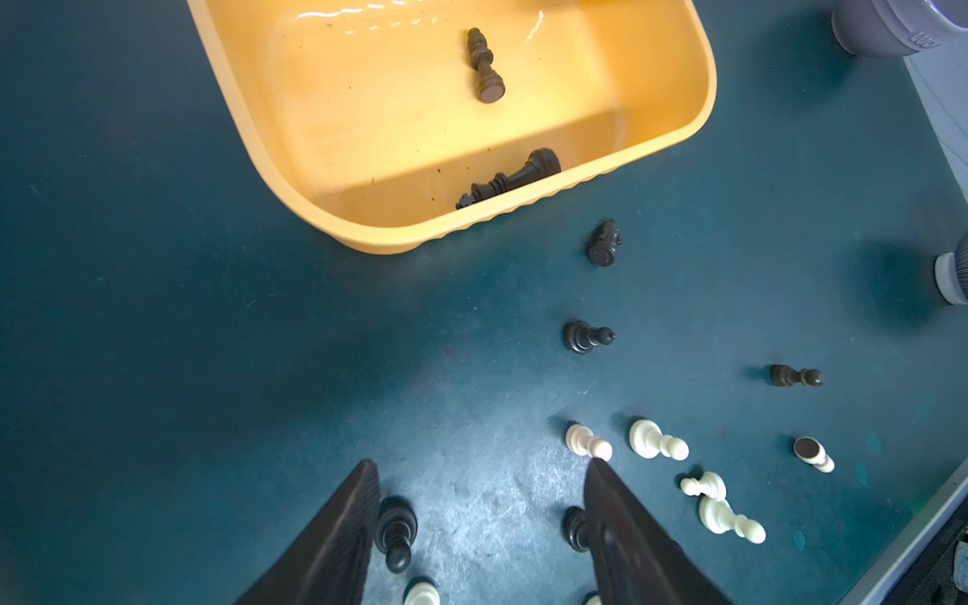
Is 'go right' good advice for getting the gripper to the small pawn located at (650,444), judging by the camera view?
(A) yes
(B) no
A
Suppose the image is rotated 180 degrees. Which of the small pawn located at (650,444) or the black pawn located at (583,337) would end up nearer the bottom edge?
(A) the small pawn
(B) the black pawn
B
